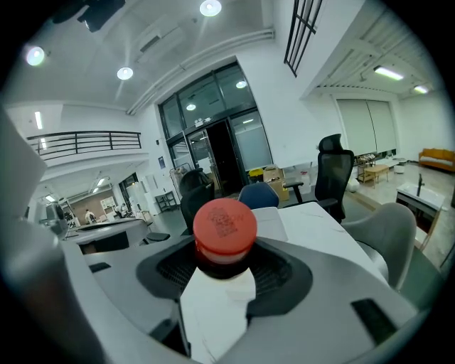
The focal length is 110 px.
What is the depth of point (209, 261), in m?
0.107
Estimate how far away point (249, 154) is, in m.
3.158
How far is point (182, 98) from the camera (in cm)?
325.3
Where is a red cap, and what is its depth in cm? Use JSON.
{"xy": [225, 227], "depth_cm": 10.5}
